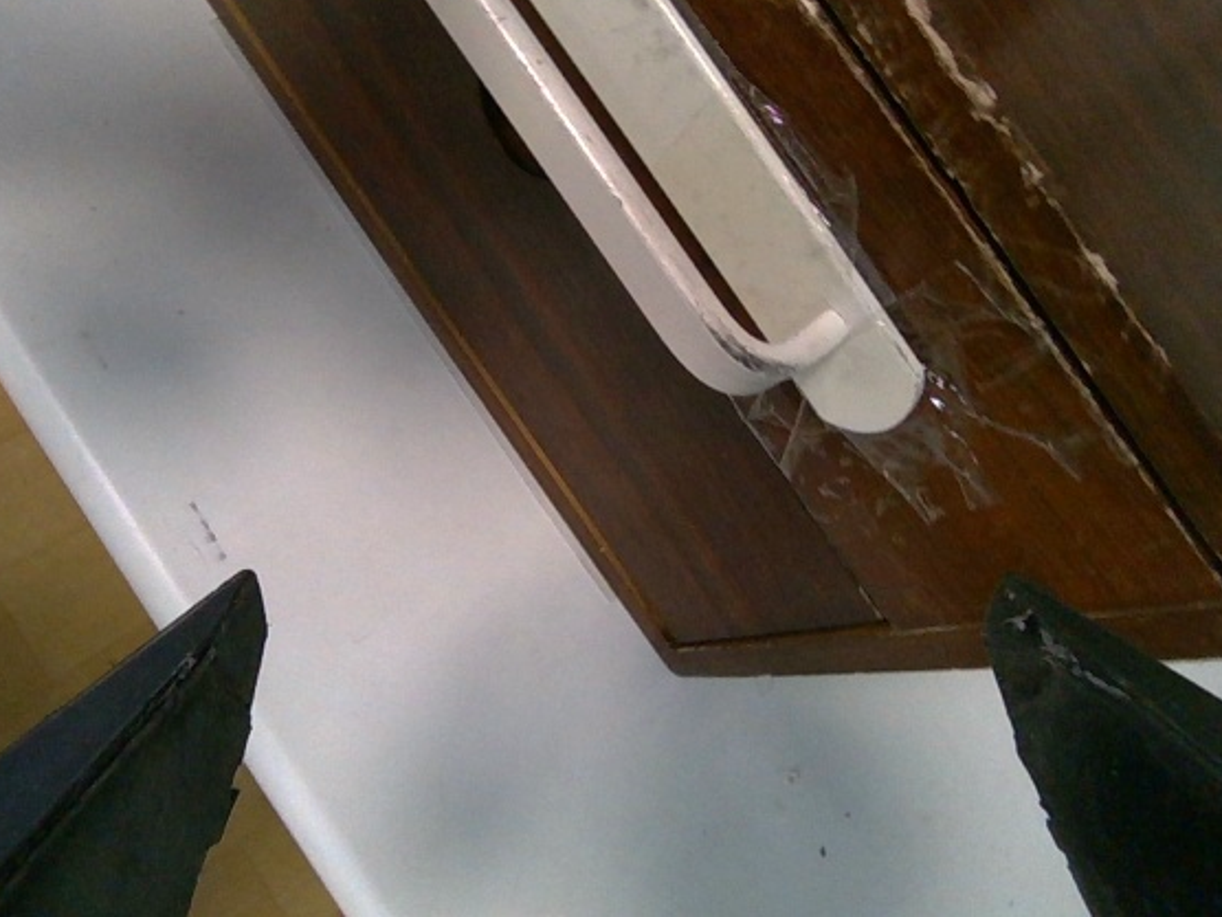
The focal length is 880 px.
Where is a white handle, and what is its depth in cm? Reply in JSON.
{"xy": [831, 339], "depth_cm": 17.6}
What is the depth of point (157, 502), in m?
0.275
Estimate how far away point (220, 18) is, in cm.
33.3
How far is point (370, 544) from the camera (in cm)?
29.7
